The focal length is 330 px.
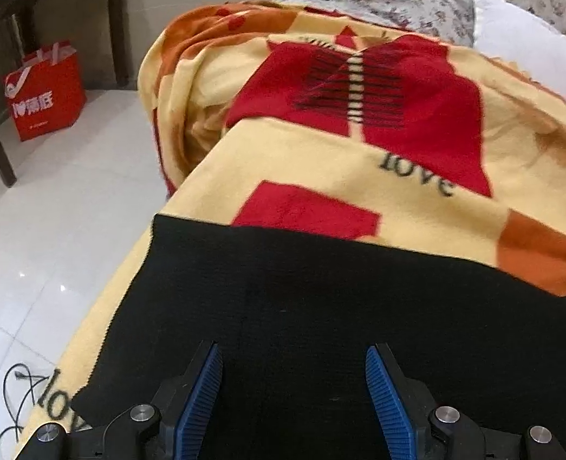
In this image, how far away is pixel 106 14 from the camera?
1177mm

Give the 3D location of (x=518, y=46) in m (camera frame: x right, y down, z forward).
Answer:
(0.547, -0.464, 0.561)

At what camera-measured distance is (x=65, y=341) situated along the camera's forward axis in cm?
63.0

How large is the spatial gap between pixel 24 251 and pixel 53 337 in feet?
1.111

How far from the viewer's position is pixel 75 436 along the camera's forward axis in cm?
6.3

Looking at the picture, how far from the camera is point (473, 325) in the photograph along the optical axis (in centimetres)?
13.4

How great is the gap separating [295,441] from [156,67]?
0.449 meters

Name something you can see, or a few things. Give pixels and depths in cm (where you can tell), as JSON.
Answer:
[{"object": "cable", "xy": [21, 405]}, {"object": "red bag", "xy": [45, 90], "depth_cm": 105.0}, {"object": "white pillow", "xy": [535, 47], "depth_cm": 54.7}]

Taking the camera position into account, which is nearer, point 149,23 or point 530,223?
point 530,223

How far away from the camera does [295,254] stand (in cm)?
15.7

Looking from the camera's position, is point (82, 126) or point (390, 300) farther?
point (82, 126)

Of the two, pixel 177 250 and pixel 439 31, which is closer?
pixel 177 250

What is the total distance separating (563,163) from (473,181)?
0.424 ft

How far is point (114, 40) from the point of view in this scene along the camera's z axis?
1.293 meters

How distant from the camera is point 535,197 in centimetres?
25.2

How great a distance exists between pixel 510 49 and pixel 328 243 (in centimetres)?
79.1

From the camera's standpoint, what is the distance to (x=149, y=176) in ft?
3.303

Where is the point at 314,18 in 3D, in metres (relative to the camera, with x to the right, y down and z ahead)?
(0.048, -0.355, 0.475)
